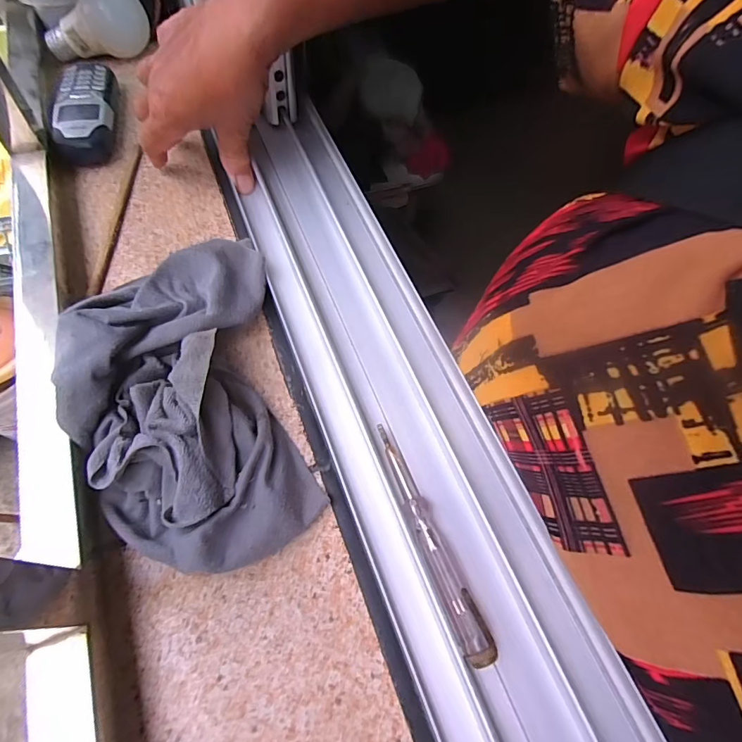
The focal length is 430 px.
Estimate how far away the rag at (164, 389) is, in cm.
25.3
